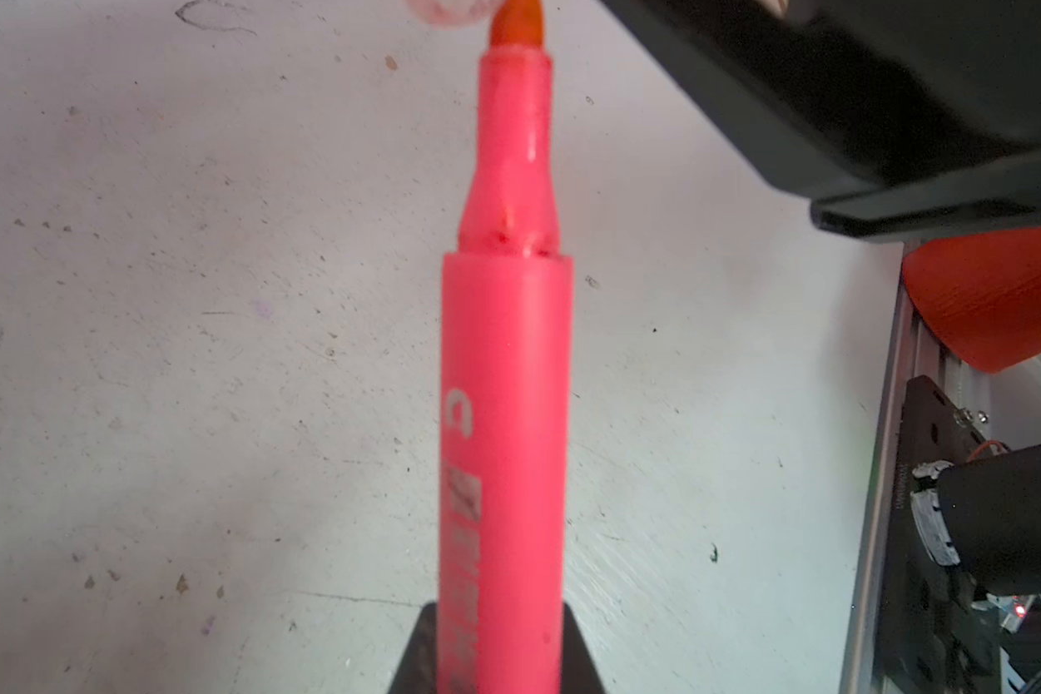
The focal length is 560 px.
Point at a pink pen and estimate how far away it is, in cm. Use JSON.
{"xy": [508, 273], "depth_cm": 5.6}
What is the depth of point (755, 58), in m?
0.071
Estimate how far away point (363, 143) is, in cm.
23.7
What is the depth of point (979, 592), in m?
0.283
